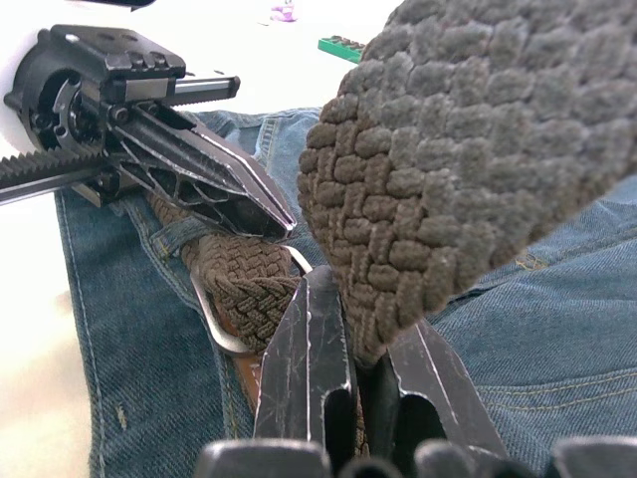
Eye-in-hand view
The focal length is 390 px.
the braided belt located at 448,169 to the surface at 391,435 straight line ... 1.7 in
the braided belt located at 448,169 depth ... 2.2 in
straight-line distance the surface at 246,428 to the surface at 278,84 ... 13.6 in
